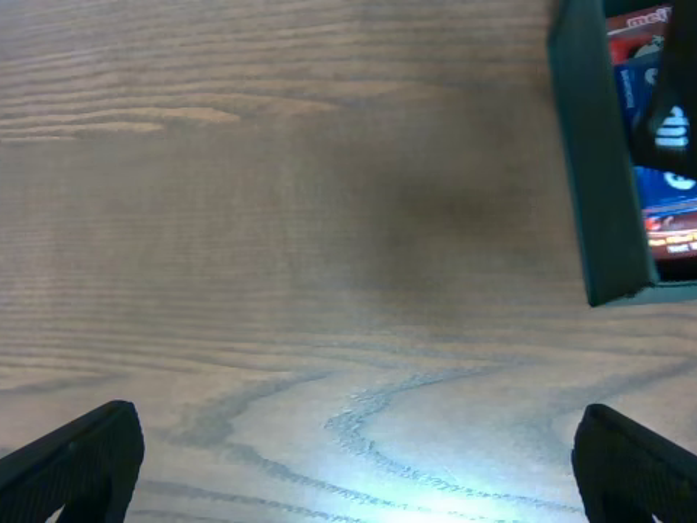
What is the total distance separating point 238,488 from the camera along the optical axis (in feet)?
0.96

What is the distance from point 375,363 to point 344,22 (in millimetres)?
245

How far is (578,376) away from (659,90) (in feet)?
0.52

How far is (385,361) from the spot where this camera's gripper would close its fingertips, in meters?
0.20

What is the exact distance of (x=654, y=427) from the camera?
25.9 centimetres

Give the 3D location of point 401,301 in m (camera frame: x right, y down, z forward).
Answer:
(0.033, 0.025, 0.298)

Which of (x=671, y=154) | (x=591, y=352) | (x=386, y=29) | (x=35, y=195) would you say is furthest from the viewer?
(x=35, y=195)

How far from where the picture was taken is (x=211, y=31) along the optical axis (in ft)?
1.19

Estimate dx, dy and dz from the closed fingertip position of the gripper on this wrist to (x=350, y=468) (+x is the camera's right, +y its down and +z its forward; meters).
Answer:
(0.001, 0.091, 0.189)

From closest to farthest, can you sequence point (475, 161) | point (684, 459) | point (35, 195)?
1. point (684, 459)
2. point (475, 161)
3. point (35, 195)

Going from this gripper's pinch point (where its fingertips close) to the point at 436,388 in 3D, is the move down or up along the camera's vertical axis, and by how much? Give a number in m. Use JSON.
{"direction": "down", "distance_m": 0.043}

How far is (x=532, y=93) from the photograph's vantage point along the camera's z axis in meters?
0.31

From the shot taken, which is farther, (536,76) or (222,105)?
(222,105)

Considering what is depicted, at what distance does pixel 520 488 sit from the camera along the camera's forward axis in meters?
0.27

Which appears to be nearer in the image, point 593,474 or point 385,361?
point 593,474

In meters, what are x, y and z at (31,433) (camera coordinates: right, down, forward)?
(-0.219, 0.119, 0.325)

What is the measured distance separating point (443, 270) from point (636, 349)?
11.9cm

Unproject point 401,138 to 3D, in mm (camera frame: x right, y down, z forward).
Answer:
(36, -83, 319)

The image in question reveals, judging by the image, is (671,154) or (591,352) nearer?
(671,154)

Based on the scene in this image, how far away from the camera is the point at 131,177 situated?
0.35m

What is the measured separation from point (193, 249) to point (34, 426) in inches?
6.50

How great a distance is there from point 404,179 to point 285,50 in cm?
13.6

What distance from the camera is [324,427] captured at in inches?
11.46

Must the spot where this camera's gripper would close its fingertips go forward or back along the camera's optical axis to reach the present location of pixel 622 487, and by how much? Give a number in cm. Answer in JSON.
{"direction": "back", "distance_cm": 1.8}

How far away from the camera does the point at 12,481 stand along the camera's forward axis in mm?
66

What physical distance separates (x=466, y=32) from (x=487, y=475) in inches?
11.35

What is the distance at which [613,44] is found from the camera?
252mm
